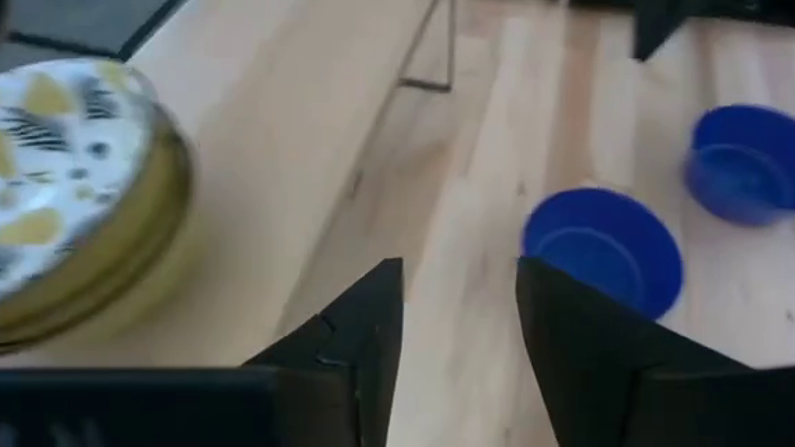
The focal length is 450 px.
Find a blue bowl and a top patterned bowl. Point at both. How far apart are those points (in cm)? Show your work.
Blue bowl: at (594, 232), depth ≈ 39.5 cm
Top patterned bowl: at (67, 114), depth ≈ 19.8 cm
Difference across the image ≈ 31.6 cm
Depth difference = 39.5 − 19.8 = 19.7 cm
Distance = √(difference across the image² + depth difference²) = √(31.6² + 19.7²) = 37.2 cm
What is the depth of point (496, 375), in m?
0.335
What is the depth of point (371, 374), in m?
0.068
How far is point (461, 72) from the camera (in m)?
0.533
